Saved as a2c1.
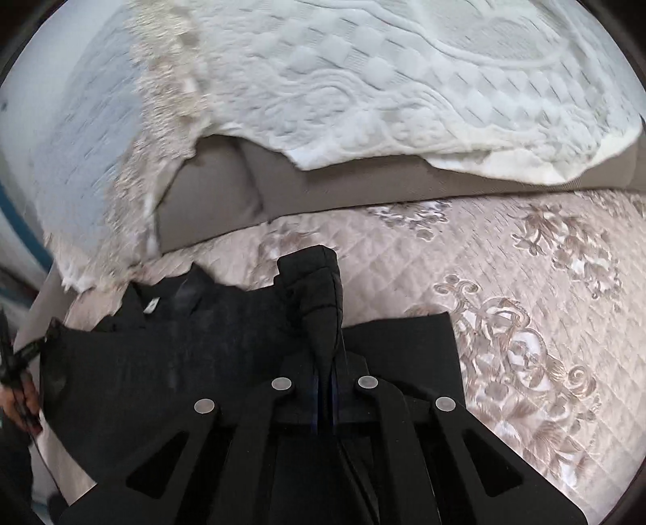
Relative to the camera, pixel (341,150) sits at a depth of 24.3 cm.
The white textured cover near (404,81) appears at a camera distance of 18.4 cm.
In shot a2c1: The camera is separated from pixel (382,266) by 23.3 cm.
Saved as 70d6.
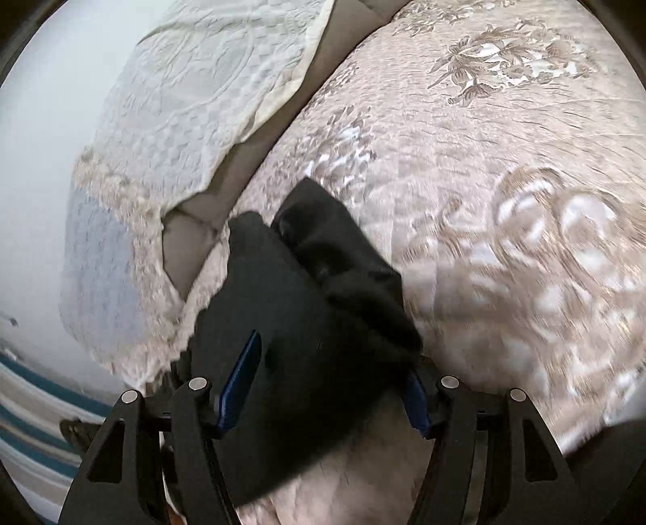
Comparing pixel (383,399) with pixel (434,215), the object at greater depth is pixel (434,215).
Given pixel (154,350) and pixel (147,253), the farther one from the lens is pixel (154,350).
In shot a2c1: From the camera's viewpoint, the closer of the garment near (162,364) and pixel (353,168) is the garment near (162,364).
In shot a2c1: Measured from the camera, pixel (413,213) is 26.5 cm away.
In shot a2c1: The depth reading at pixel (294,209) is 35.3 cm.
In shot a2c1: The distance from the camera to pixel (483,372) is 13.9 cm.
